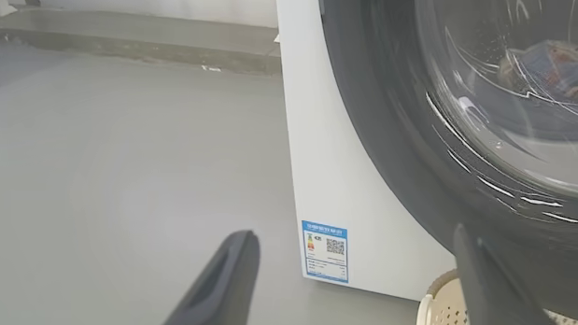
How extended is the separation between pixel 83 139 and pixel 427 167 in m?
0.98

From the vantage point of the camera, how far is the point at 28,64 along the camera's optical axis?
1681 millimetres

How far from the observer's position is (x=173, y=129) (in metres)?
1.22

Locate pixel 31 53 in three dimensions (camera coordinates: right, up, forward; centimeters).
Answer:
(-87.7, 37.4, 175.3)

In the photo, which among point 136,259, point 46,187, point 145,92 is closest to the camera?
point 136,259

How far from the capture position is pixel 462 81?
1.502 ft

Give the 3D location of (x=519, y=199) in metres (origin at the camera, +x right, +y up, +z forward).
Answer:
(0.248, -0.039, 0.452)

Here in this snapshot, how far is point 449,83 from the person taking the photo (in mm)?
462

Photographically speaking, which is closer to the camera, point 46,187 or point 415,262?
point 415,262

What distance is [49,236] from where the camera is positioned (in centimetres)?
90.3

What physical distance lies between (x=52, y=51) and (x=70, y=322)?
1270 millimetres

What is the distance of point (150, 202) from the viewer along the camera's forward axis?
96.6 centimetres

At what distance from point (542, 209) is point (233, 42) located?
1150 mm

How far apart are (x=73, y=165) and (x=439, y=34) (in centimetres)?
92.8

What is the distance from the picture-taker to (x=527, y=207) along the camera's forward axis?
1.477 ft

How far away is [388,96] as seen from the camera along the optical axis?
18.34 inches

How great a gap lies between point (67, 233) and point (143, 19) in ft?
3.09

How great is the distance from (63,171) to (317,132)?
2.466ft

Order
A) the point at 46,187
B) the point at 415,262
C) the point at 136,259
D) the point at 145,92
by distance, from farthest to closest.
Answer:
the point at 145,92
the point at 46,187
the point at 136,259
the point at 415,262

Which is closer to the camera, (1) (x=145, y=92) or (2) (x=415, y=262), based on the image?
(2) (x=415, y=262)

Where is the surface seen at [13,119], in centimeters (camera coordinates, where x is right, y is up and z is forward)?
(-73.2, 11.4, 136.5)

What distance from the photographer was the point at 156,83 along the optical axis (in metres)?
1.46

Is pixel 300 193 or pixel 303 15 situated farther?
pixel 300 193
